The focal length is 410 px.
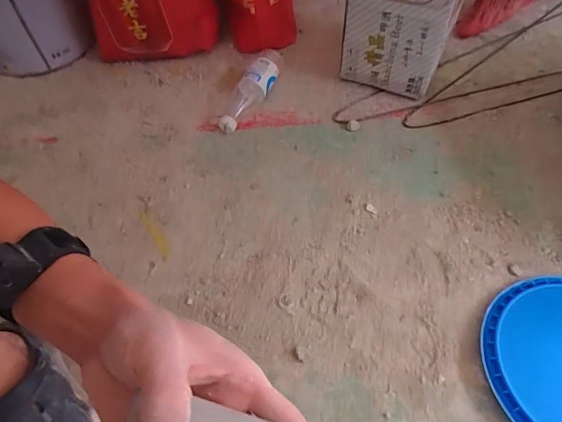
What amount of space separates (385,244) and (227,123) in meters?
0.37

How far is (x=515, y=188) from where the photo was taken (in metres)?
0.70

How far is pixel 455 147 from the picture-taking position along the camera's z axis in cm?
74.6

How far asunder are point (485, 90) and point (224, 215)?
1.905 feet

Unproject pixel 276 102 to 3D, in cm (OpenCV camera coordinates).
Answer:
(-1.0, -21.9, 83.1)

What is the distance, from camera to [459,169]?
0.72 m

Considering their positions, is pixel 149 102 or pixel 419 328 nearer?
pixel 419 328

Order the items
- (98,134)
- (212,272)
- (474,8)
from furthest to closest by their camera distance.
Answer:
(474,8), (98,134), (212,272)

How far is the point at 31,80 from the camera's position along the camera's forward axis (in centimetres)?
94.8

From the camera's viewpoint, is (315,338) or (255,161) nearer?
(315,338)

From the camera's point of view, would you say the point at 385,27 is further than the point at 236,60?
No

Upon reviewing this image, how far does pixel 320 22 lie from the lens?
1.07 meters

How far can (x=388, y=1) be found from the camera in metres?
0.70

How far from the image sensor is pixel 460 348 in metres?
0.56

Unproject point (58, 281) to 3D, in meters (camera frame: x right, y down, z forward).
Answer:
(-0.162, 0.052, 0.299)

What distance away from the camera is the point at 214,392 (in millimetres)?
248

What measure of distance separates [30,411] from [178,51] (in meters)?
0.83

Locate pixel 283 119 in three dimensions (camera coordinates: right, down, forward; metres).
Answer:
(0.005, -0.184, 0.822)

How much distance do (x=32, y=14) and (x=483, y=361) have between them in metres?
1.05

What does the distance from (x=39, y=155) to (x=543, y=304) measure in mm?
925

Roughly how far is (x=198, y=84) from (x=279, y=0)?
0.24m

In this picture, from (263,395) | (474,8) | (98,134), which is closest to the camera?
(263,395)

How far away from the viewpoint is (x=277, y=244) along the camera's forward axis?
0.66 meters
